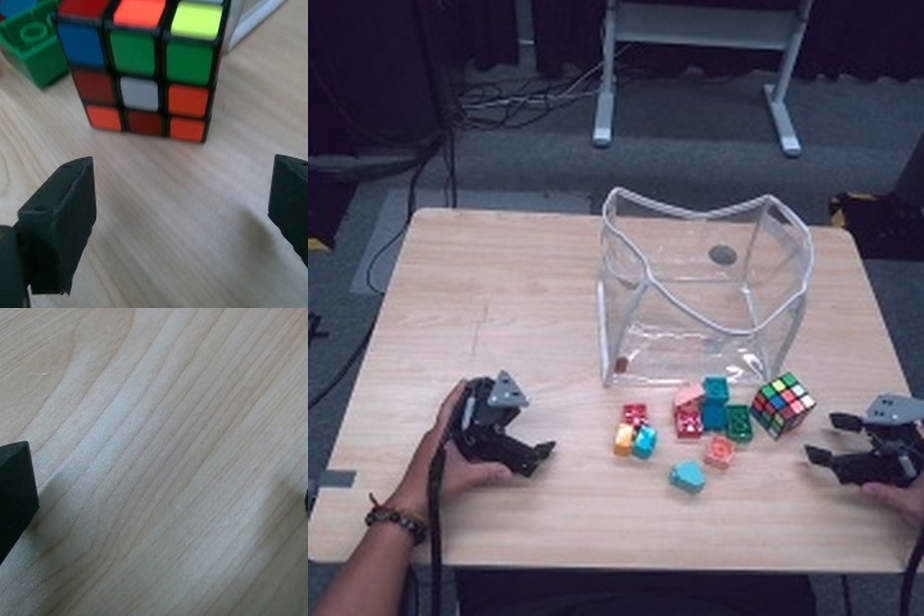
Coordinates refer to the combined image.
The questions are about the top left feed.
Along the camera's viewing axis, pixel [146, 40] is 88 mm out.
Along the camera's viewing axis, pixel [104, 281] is 102 mm out.
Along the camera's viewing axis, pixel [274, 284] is 99 mm out.
